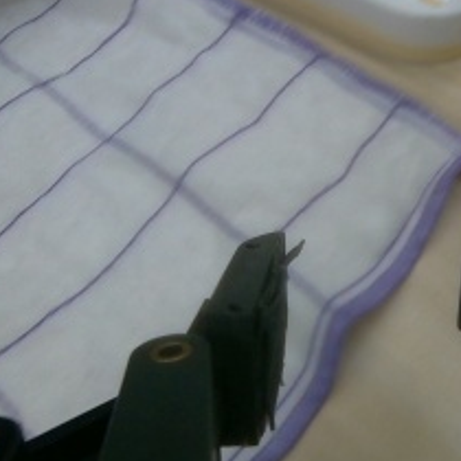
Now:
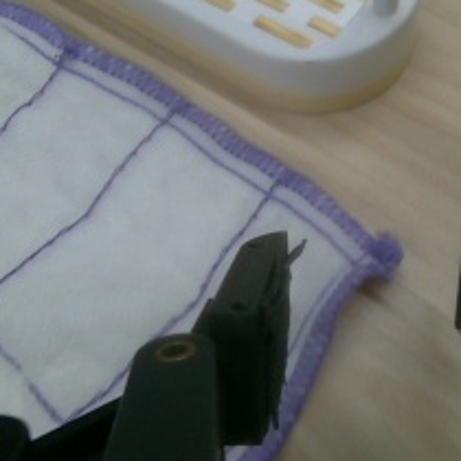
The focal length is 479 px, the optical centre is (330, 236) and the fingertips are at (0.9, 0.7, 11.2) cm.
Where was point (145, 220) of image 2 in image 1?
[302, 125]
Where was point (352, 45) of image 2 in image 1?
[458, 7]
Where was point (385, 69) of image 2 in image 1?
out of view
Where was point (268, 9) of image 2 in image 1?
out of view
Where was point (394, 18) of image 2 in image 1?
out of view
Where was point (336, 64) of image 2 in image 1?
[447, 21]
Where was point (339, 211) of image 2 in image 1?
[445, 124]
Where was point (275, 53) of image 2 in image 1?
[402, 9]
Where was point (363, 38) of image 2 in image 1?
out of view
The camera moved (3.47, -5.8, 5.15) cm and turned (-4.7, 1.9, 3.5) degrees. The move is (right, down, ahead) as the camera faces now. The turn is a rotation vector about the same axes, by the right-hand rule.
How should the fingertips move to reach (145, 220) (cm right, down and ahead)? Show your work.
Same point in image 1: (302, 125)
Lens distortion: small
Without the rotation = (302, 125) rotated by (4.7, -1.9, -3.5) degrees = (277, 85)
Parallax in y = 85 - 220 = -135 px
Pixels from centre = 85 - 236 = -151 px
Depth = (focal length × move down - pixels from centre × move ahead) / parallax = (479 × (-5.8) - (-151) × 5.15) / (-135) = (-2778.2 - (-777.65)) / (-135) = -2000.55 / (-135) = 14.8 cm
Right of the camera = (x - centre x) × depth / focal length = (145 - 330) × 14.8 / 479 = -5.7 cm
Down from the camera = (y - centre y) × depth / focal length = (220 - 236) × 14.8 / 479 = -0.5 cm
From the fingertips = (right, down, depth) - fingertips = (-5.7, -0.5, 14.8) - (0.9, 0.7, 11.2) = (-6.6, -1.2, 3.6) cm
Between the fingers? no
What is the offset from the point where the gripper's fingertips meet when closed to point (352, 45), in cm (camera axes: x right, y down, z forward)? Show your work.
Same point in image 1: (458, 7)
Lens distortion: small
Without the rotation = (458, 7) rotated by (4.7, -1.9, -3.5) degrees = (431, -49)
Parallax in y = -49 - 45 = -94 px
Pixels from centre = -49 - 236 = -285 px
Depth = (focal length × move down - pixels from centre × move ahead) / parallax = (479 × (-5.8) - (-285) × 5.15) / (-94) = (-2778.2 - (-1467.75)) / (-94) = -1310.45 / (-94) = 13.9 cm
Right of the camera = (x - centre x) × depth / focal length = (352 - 330) × 13.9 / 479 = 0.6 cm
Down from the camera = (y - centre y) × depth / focal length = (45 - 236) × 13.9 / 479 = -5.5 cm
From the fingertips = (right, down, depth) - fingertips = (0.6, -5.5, 13.9) - (0.9, 0.7, 11.2) = (-0.3, -6.2, 2.7) cm
Between the fingers? no
